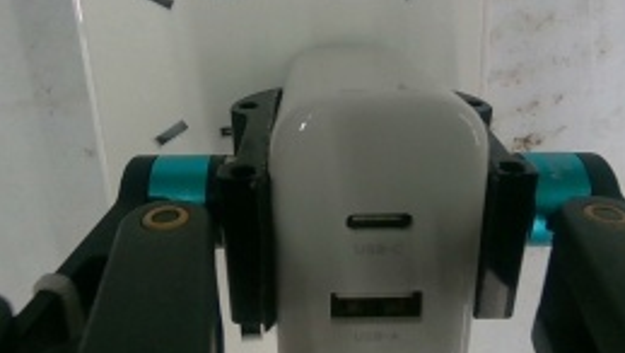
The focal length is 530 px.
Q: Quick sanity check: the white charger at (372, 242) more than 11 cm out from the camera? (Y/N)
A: N.
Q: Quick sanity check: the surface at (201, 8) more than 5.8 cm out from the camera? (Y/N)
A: Y.
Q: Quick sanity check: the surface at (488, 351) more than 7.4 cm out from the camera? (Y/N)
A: Y.
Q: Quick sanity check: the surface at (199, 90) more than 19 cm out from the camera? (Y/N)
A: N.
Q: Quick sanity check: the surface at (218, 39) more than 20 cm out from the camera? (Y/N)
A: N.
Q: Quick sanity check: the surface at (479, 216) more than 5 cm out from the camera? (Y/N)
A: Y.
